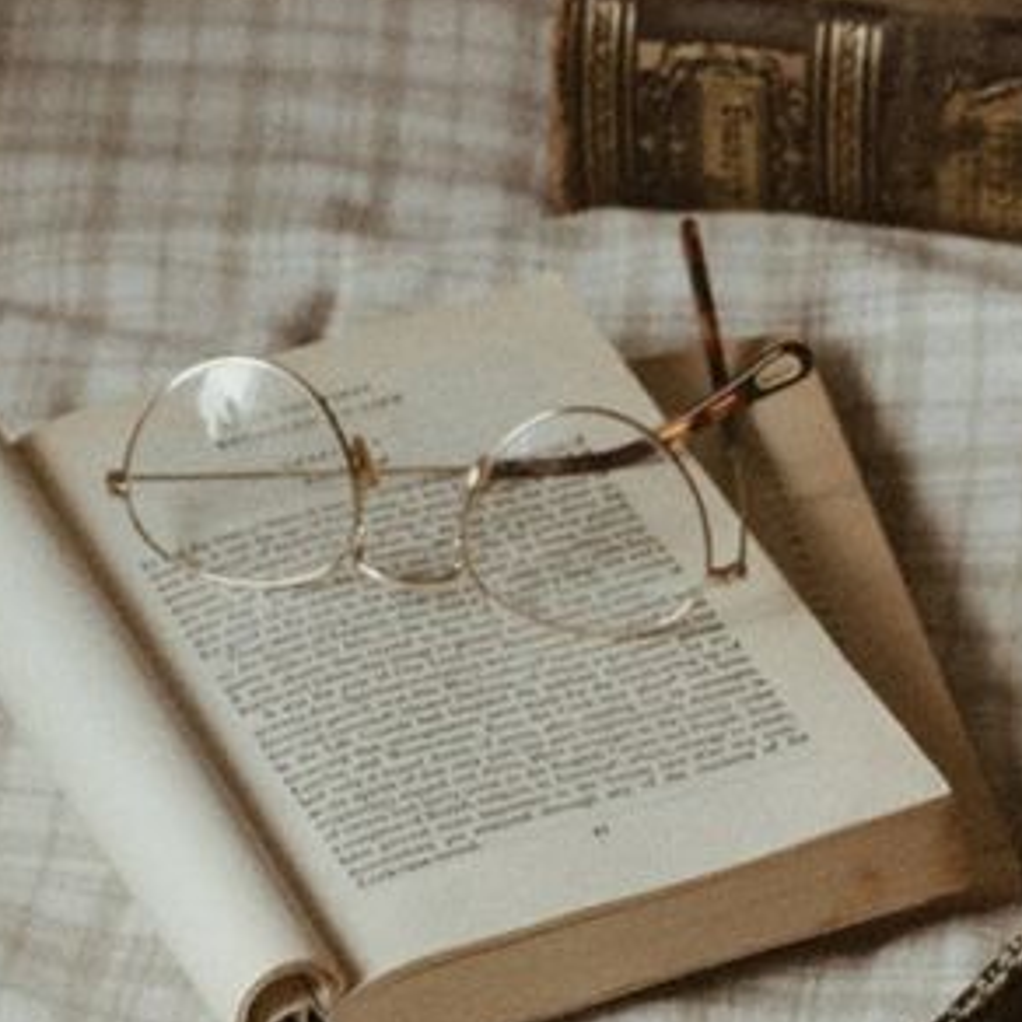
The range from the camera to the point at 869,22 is 1.39 m.
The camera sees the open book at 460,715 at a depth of 1.25 m.
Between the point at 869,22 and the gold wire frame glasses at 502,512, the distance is 0.16 m.
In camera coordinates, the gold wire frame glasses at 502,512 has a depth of 1.29 m.
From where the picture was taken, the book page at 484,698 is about 1.25 m away.
